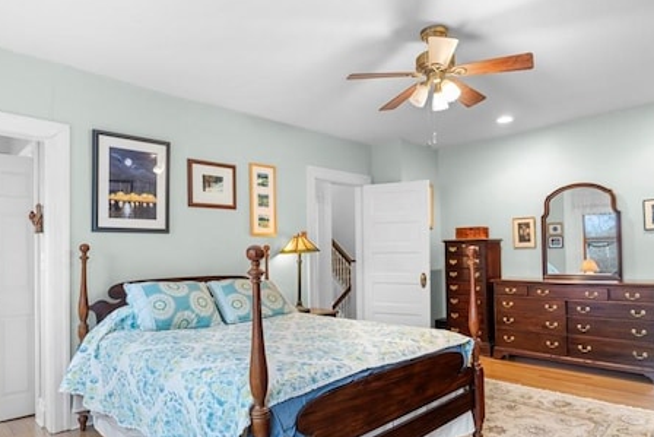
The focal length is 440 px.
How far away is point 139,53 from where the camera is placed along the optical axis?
317 cm

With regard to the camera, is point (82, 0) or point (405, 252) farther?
point (405, 252)

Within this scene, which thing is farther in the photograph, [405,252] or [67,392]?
[405,252]

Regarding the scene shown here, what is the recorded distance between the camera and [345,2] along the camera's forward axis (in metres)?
2.53

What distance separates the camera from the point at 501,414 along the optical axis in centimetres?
315

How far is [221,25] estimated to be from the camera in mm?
2817

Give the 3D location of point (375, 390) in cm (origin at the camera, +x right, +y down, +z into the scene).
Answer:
(23, 81, 201)

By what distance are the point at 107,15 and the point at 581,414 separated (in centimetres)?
414

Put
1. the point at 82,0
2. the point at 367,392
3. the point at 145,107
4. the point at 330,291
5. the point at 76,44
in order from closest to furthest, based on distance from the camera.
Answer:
the point at 367,392, the point at 82,0, the point at 76,44, the point at 145,107, the point at 330,291

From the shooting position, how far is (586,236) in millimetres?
4689

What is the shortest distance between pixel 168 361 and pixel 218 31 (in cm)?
202

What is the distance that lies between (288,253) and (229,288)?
1.17 meters

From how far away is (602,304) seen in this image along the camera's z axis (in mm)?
4165

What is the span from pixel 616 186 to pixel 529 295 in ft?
4.78

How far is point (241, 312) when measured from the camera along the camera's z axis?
330 centimetres

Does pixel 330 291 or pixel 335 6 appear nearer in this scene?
pixel 335 6

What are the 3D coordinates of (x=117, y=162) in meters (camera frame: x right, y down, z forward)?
(-1.65, -0.43, 3.56)

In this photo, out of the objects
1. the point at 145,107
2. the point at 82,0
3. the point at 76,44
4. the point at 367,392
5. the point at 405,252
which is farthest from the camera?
the point at 405,252

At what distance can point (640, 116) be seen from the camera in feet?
14.5

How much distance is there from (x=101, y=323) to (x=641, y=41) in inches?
164

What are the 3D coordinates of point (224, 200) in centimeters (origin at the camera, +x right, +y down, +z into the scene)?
(-97, -16, 421)

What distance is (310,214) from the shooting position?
16.2 ft

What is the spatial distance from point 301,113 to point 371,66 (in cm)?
125
